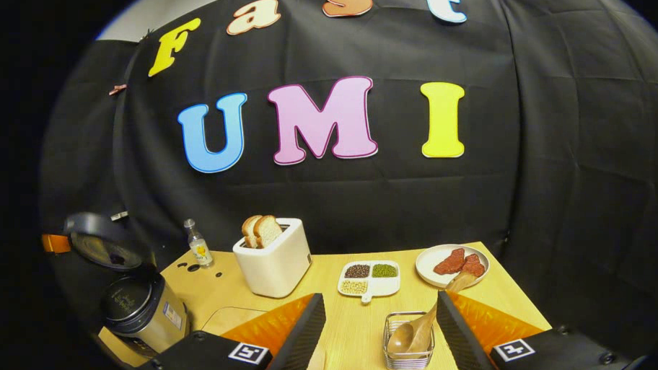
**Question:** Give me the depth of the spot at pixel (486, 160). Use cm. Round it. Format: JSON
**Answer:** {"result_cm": 73}

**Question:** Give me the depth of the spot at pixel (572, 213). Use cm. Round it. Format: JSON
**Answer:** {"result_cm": 47}

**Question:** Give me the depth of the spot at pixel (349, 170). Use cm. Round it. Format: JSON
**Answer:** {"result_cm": 79}

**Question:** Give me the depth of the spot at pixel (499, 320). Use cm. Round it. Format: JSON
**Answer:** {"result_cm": 7}

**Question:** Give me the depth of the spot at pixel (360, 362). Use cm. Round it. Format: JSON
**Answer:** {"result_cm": 29}

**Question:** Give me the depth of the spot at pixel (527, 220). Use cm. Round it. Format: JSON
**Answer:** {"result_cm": 69}

